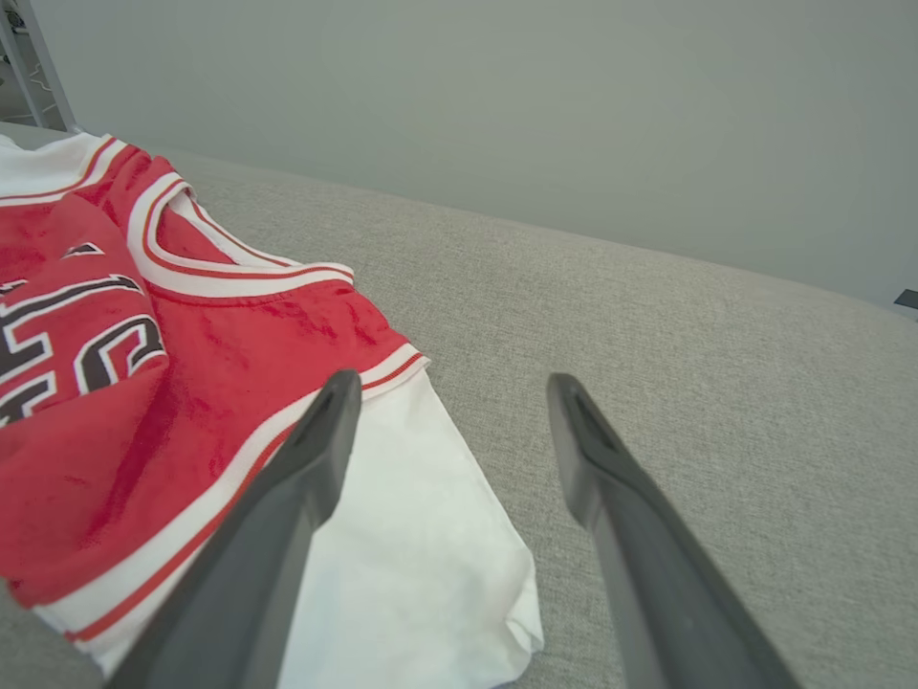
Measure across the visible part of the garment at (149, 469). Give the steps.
Actual span ≈ 18.1 cm
Edges: (37, 611), (314, 263)
Span in the image = √((314 − 37)² + (611 − 263)²) = 445 px
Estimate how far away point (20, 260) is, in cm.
25.0
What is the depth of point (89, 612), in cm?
11.7
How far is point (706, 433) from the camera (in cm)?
21.7
